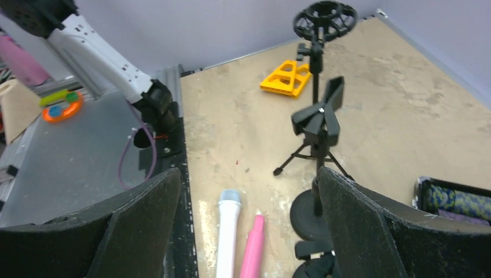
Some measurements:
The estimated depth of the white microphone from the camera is 19.6 inches.
